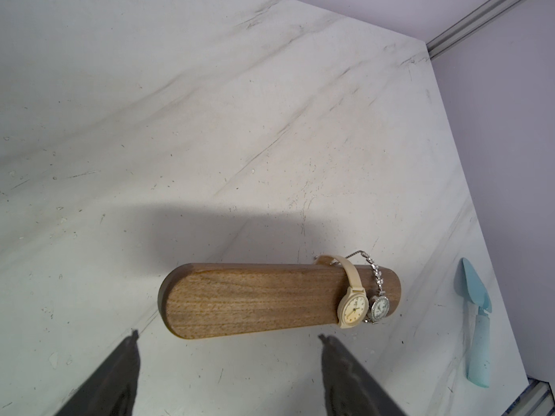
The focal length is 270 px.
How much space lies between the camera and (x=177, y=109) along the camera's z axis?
0.30 meters

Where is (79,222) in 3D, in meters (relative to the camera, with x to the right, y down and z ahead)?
(-0.181, 0.013, 0.220)

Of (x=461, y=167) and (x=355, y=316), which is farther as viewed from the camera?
(x=461, y=167)

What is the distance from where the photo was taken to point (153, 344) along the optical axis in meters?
0.24

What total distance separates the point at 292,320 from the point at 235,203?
139 mm

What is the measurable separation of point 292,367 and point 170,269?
0.581 feet

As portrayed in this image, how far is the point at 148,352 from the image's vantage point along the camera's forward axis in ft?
0.77

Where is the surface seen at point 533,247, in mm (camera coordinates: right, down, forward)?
(508, 73, 638)

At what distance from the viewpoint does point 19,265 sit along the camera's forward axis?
190 millimetres

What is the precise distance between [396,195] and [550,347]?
455mm

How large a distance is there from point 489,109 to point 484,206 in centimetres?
20.0

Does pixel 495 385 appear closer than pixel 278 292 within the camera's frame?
No

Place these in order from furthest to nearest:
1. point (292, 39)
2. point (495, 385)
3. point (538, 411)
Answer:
point (538, 411)
point (495, 385)
point (292, 39)

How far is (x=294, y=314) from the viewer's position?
0.24 m

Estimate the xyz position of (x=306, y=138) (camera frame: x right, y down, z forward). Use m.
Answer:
(0.040, -0.096, 0.406)

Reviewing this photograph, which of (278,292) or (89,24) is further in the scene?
(89,24)

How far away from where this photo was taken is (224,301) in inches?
7.85

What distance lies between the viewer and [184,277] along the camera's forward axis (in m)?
0.18

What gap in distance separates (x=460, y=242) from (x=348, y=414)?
60.5 cm

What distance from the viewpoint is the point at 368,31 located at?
56.2 cm

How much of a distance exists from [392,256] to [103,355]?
0.41m

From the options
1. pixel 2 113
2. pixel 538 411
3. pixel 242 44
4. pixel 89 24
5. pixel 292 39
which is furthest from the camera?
pixel 538 411

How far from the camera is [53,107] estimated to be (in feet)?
0.73
